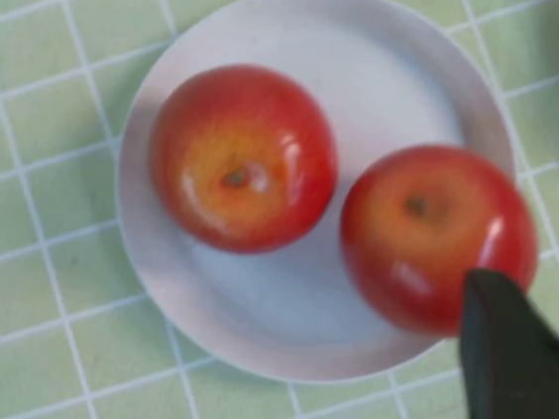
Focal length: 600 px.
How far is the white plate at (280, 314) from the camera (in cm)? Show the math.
Real size ≈ 18.3 cm
Edges: (221, 357), (388, 0)
Size in the image = √((388 − 221)² + (357 − 0)²) = 394 px
Distance from the camera = focal length × real size ÷ size in the image = 600 × 18.3 ÷ 394 = 27.9 cm
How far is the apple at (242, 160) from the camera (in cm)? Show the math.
Real size ≈ 7.5 cm
Edges: (242, 64), (242, 252)
Size in the image = 252 − 64 = 188 px
Distance from the camera = focal length × real size ÷ size in the image = 600 × 7.5 ÷ 188 = 23.9 cm
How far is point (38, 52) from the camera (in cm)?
31.0
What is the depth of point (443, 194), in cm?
21.9
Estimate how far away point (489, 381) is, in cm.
7.2
